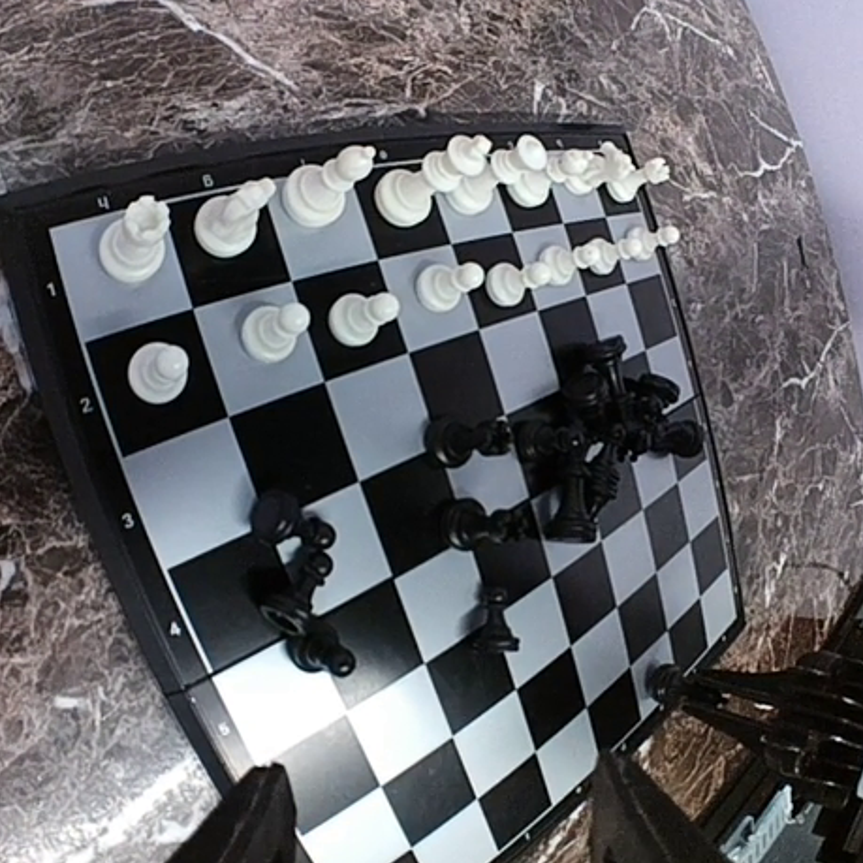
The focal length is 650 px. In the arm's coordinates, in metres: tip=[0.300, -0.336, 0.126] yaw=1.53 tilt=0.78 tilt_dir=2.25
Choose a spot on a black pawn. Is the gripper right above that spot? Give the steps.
Black pawn: pixel (491, 638)
Going straight down, the gripper lands at: (236, 665)
Gap right in the picture ~ 0.083 m
Gap up in the picture ~ -0.001 m
Picture right, in the arm's axes = (cos(yaw), sin(yaw)) = (cos(1.53), sin(1.53)) = (0.041, 0.999)
Picture up, in the arm's axes = (-sin(yaw), cos(yaw)) = (-0.999, 0.041)
Move = gap right * picture right + gap up * picture up = 0.083 * (0.041, 0.999) + (-0.001) * (-0.999, 0.041) = (0.004, 0.083) m
New position = tip + move = (0.300, -0.336) + (0.004, 0.083) = (0.304, -0.253) m
Distance to move = sqrt(0.004**2 + 0.083**2) = 0.083 m
Lined up (within 0.02 m)? 0.083 >= 0.02, so no
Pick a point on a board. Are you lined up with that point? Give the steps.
Board: pixel (433, 760)
Going straight down, the gripper lands at: (236, 665)
Gap right in the picture ~ 0.067 m
Gap up in the picture ~ -0.044 m
Picture right, in the arm's axes = (cos(yaw), sin(yaw)) = (cos(1.53), sin(1.53)) = (0.041, 0.999)
Picture up, in the arm's axes = (-sin(yaw), cos(yaw)) = (-0.999, 0.041)
Move = gap right * picture right + gap up * picture up = 0.067 * (0.041, 0.999) + (-0.044) * (-0.999, 0.041) = (0.047, 0.065) m
New position = tip + move = (0.300, -0.336) + (0.047, 0.065) = (0.347, -0.271) m
Distance to move = sqrt(0.047**2 + 0.065**2) = 0.080 m
Lined up (within 0.02 m)? 0.080 >= 0.02, so no
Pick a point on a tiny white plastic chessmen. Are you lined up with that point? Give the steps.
Tiny white plastic chessmen: pixel (156, 373)
Going straight down, the gripper lands at: (236, 665)
Gap right in the picture ~ -0.024 m
Gap up in the picture ~ 0.079 m
Picture right, in the arm's axes = (cos(yaw), sin(yaw)) = (cos(1.53), sin(1.53)) = (0.041, 0.999)
Picture up, in the arm's axes = (-sin(yaw), cos(yaw)) = (-0.999, 0.041)
Move = gap right * picture right + gap up * picture up = -0.024 * (0.041, 0.999) + 0.079 * (-0.999, 0.041) = (-0.080, -0.021) m
New position = tip + move = (0.300, -0.336) + (-0.080, -0.021) = (0.220, -0.357) m
Distance to move = sqrt((-0.080)**2 + (-0.021)**2) = 0.083 m
Lined up (within 0.02 m)? 0.083 >= 0.02, so no
